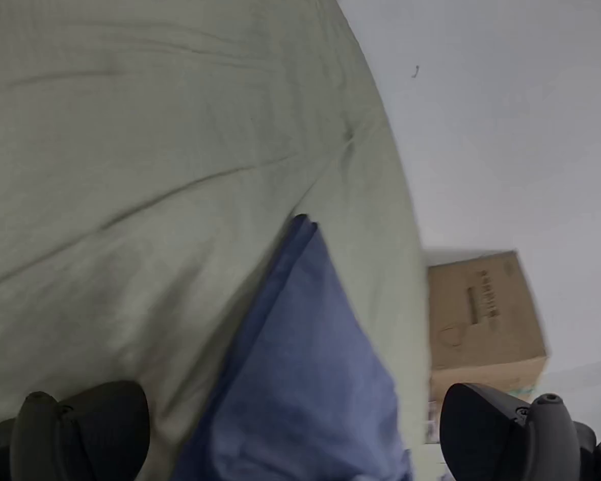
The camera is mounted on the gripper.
Kindly provide the distance between the spot at pixel (189,129) and the spot at pixel (167,204). In centimetres, please. Digits only.
4.2
Is the spot at pixel (184,328) less than 20 centimetres from the camera?
Yep
From this vantage point, how far off is the spot at pixel (167,204) (centimetres)? Digits only.
10.8
